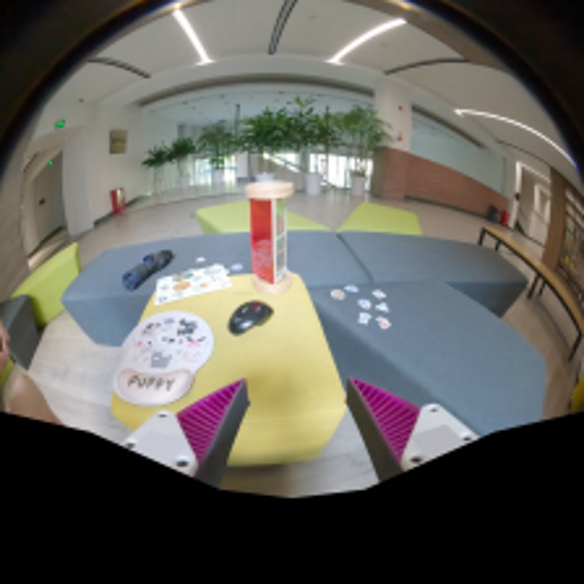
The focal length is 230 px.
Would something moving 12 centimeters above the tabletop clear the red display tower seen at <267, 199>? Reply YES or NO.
NO
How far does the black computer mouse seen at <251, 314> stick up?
3.2 centimeters
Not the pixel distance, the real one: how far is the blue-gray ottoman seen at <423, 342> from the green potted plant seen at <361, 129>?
429.1 centimeters
